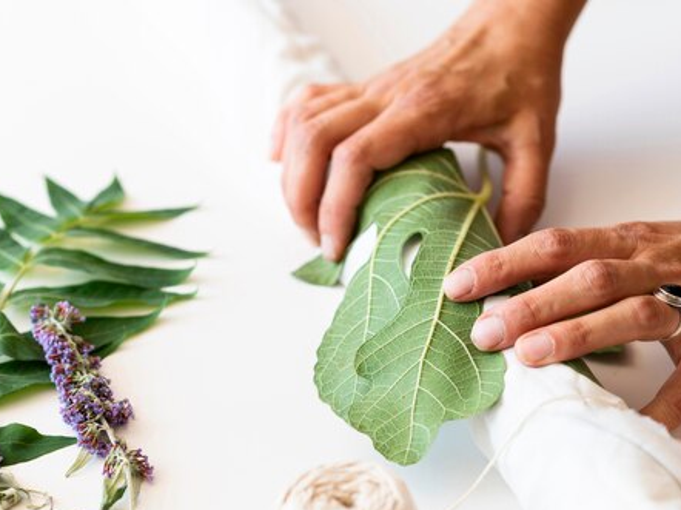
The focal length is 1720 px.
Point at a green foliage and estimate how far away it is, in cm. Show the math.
Position in the image: (412, 315)
Edge pixels: (390, 459), (430, 154)
Size in pixels = √((430 - 390)² + (459 - 154)²) = 308 px
Actual size ≈ 12.6 cm
Distance from the camera = focal length × actual size / size in pixels = 1720 × 12.6 / 308 = 70.4 cm
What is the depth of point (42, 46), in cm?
100.2
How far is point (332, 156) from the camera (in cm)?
81.6
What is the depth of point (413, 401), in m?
0.677
